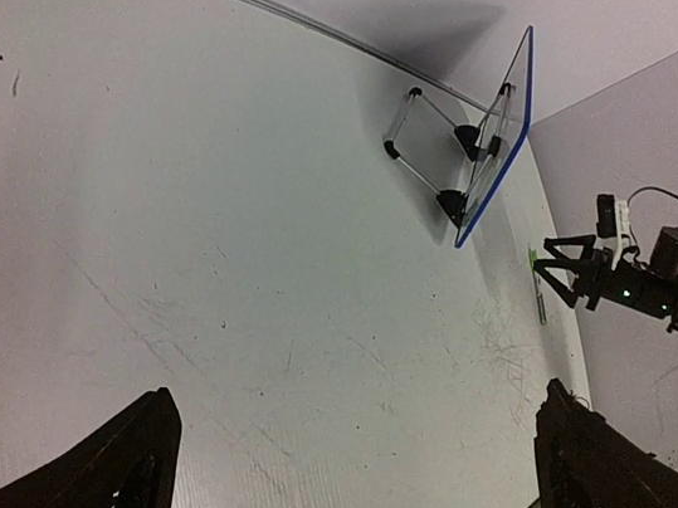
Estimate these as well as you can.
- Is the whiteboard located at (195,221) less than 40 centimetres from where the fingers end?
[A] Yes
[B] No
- A
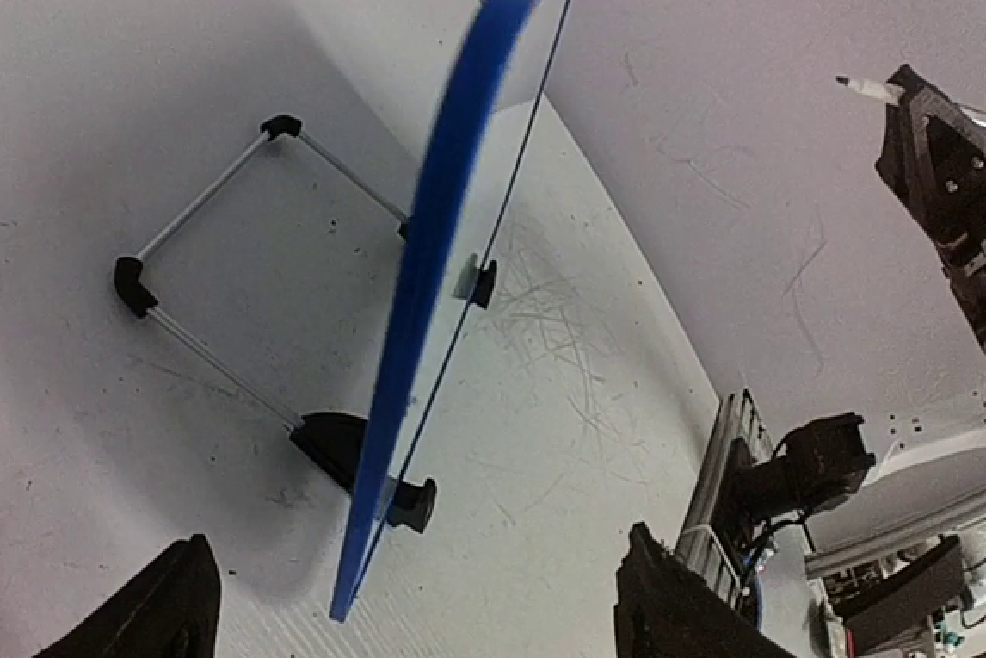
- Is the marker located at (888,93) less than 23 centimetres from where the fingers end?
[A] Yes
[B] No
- B
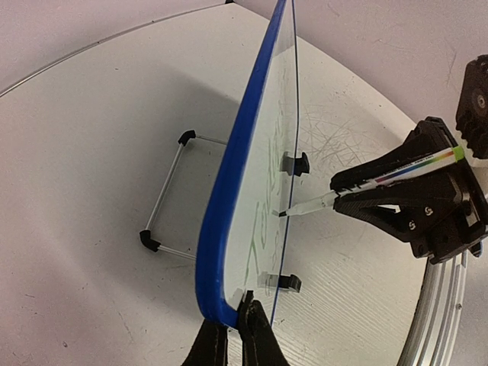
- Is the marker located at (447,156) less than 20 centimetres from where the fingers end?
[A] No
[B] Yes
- B
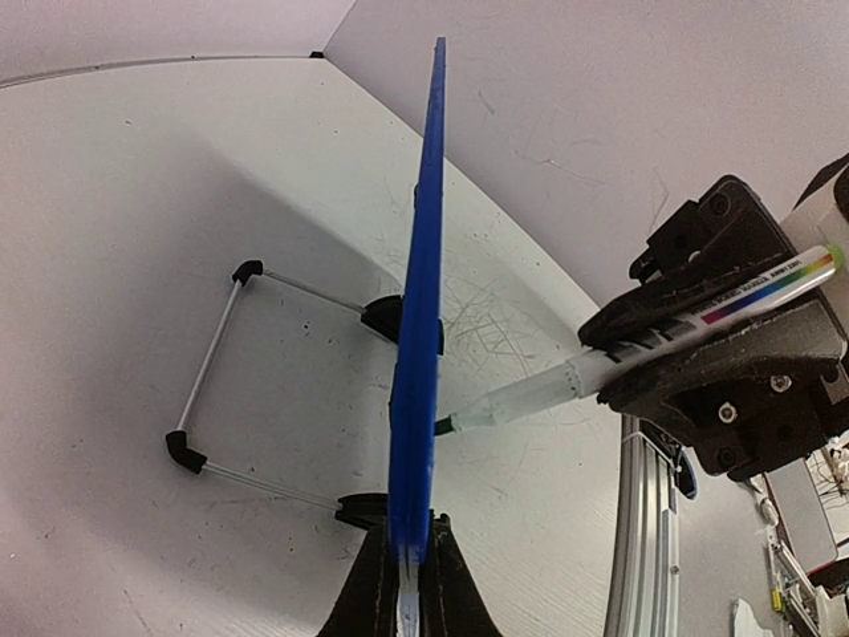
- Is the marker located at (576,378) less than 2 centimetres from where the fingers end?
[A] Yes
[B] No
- B
